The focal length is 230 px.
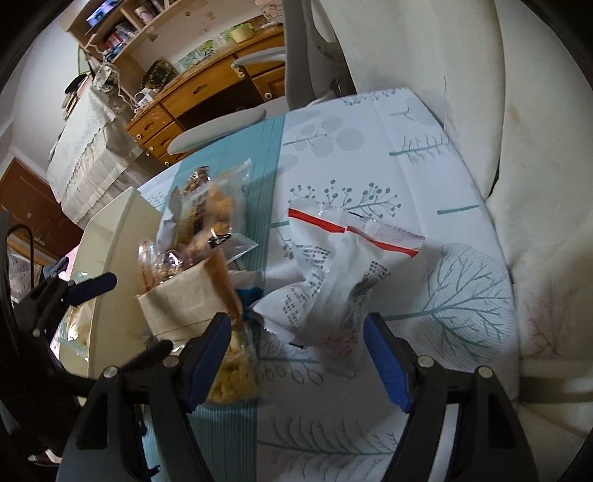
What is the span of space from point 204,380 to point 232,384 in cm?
9.1

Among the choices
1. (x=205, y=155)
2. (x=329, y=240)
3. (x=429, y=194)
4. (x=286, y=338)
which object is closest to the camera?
(x=329, y=240)

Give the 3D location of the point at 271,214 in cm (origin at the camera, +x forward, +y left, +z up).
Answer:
(23.6, 2.7, 4.4)

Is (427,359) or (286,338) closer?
(427,359)

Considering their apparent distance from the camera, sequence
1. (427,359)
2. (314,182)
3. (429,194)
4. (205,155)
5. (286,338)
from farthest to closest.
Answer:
(205,155), (314,182), (429,194), (286,338), (427,359)

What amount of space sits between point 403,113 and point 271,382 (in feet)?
1.094

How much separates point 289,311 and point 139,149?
1600 millimetres

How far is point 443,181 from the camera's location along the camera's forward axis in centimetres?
17.6

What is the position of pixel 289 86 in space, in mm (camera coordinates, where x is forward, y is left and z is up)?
(344, 16, 321)

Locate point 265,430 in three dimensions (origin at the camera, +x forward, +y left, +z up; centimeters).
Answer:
(15.0, 2.8, -14.8)

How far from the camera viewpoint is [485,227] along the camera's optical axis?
14.5cm

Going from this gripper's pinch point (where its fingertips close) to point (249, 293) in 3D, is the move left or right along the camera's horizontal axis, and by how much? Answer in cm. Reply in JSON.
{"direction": "left", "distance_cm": 3.8}

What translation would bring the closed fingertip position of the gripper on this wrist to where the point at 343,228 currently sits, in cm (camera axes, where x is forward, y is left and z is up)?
(1.6, -2.8, 5.4)

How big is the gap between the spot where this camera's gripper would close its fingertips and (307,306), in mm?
10

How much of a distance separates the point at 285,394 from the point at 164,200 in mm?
368

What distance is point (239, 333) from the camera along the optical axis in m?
0.167

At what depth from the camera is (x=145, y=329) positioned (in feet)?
0.761

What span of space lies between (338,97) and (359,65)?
17.5 cm

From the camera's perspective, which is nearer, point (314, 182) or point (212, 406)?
point (212, 406)

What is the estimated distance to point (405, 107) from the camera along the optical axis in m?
0.230

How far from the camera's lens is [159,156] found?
1.162m

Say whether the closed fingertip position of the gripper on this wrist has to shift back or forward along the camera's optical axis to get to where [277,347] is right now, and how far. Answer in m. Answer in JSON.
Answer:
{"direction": "forward", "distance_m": 0.049}

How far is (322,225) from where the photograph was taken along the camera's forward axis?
0.149 metres

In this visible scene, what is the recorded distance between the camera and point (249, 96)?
1033 millimetres

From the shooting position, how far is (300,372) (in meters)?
0.163

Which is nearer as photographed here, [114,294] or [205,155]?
[114,294]
